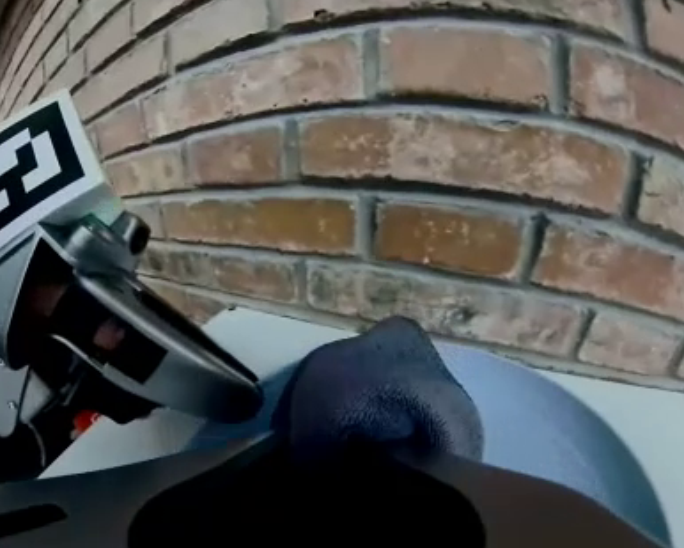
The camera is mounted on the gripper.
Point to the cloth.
(381, 392)
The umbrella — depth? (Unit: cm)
No umbrella in view, so I can't say.
